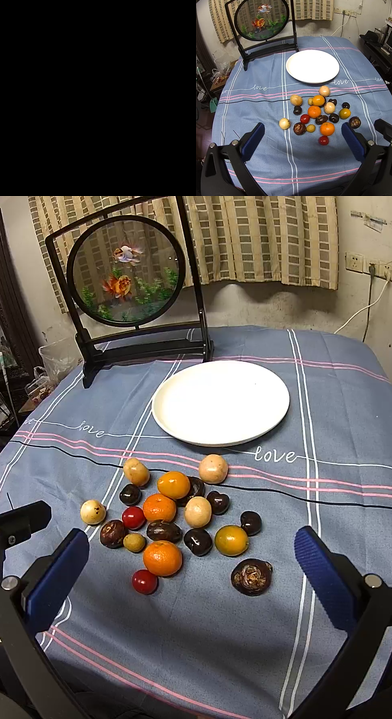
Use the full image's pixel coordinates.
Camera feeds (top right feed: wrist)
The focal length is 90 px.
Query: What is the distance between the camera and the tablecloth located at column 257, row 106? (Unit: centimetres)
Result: 36.2 cm
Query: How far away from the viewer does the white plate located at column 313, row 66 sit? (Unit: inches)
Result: 17.5 in
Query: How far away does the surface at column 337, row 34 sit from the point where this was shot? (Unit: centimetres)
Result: 94.4 cm
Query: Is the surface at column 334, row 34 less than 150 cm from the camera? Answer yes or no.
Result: yes
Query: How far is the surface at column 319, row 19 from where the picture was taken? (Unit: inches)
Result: 27.5 in
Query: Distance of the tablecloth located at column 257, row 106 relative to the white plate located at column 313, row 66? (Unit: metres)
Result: 0.320 m
